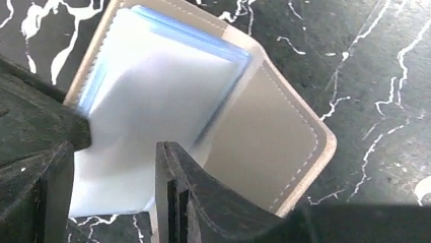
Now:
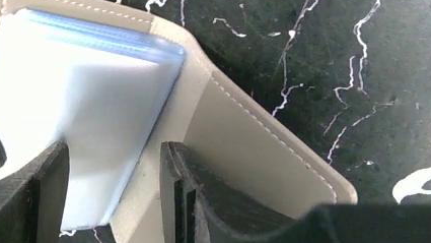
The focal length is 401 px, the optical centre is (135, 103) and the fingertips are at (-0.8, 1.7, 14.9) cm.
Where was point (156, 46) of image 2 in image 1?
[230, 48]
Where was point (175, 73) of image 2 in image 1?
[239, 72]
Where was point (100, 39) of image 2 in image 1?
[192, 37]
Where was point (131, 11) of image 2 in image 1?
[214, 19]
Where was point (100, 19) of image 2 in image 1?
[190, 22]
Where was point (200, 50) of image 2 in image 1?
[265, 56]
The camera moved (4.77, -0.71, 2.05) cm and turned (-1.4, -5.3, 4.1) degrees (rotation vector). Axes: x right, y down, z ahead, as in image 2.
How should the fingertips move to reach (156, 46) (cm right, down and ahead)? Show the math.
In image 1: (230, 48)
Lens distortion: small
Without the rotation = (230, 48) rotated by (1.4, 5.3, -4.1) degrees = (266, 28)
Disparity in x = 266 - 156 = 110 px
Pixels from centre = 266 - 135 = 131 px
Depth = (focal length * move right - pixels from centre * move ahead) / disparity = (401 * 4.77 - 131 * 2.05) / 110 = (1912.77 - 268.55) / 110 = 1644.22 / 110 = 14.9 cm
Right of the camera = (x - centre x) * depth / focal length = (156 - 135) * 14.9 / 401 = 0.8 cm
Down from the camera = (y - centre y) * depth / focal length = (46 - 103) * 14.9 / 401 = -2.1 cm
Offset = (right, down, depth) - fingertips = (0.8, -2.1, 14.9) - (-0.8, 1.7, 14.9) = (1.6, -3.8, 0.0) cm
Would closing now pinch that exact spot? no
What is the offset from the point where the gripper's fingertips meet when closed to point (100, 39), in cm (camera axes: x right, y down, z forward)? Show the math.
In image 1: (192, 37)
Lens distortion: small
Without the rotation = (192, 37) rotated by (1.4, 5.3, -4.1) degrees = (225, 20)
Disparity in x = 225 - 100 = 125 px
Pixels from centre = 225 - 135 = 90 px
Depth = (focal length * move right - pixels from centre * move ahead) / disparity = (401 * 4.77 - 90 * 2.05) / 125 = (1912.77 - 184.5) / 125 = 1728.27 / 125 = 13.8 cm
Right of the camera = (x - centre x) * depth / focal length = (100 - 135) * 13.8 / 401 = -1.2 cm
Down from the camera = (y - centre y) * depth / focal length = (39 - 103) * 13.8 / 401 = -2.2 cm
Offset = (right, down, depth) - fingertips = (-1.2, -2.2, 13.8) - (-0.8, 1.7, 14.9) = (-0.4, -3.9, -1.1) cm
Would closing now pinch that exact spot? no
